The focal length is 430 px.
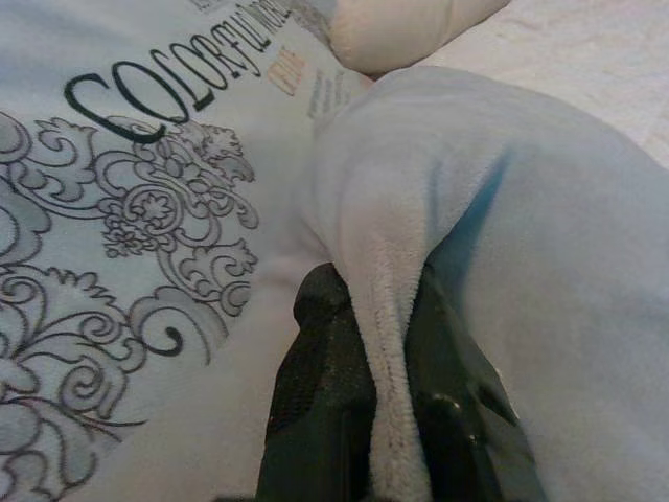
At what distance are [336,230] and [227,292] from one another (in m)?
0.162

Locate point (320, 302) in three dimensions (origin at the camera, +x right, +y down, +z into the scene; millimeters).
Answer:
(-3, 8, 73)

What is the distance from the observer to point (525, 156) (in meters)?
0.107

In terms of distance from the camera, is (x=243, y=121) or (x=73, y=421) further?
(x=243, y=121)

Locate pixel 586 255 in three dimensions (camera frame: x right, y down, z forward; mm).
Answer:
(56, 1, 97)

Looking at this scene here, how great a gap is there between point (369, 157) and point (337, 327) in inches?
1.92

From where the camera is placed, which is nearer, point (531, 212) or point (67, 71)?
point (531, 212)

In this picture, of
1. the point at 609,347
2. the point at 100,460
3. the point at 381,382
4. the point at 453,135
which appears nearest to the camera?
the point at 381,382

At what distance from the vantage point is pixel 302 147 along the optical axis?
16.56 inches

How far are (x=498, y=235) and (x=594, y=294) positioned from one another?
23 millimetres

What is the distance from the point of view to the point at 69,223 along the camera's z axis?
19.3cm

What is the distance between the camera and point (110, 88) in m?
0.268

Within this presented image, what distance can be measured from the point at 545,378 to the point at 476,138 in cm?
5.6

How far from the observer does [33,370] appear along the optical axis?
0.486 feet

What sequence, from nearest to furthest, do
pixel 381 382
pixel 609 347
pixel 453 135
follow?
pixel 381 382 → pixel 609 347 → pixel 453 135

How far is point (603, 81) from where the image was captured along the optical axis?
496 mm

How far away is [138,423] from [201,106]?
0.249m

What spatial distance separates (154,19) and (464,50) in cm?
67.5

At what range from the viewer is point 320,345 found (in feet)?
0.215

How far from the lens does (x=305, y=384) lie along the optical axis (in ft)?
0.202

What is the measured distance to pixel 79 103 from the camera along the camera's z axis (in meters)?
0.242

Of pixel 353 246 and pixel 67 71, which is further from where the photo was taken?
pixel 67 71

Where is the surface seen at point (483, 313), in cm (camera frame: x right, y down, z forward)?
(3.1, 1.3, 9.3)
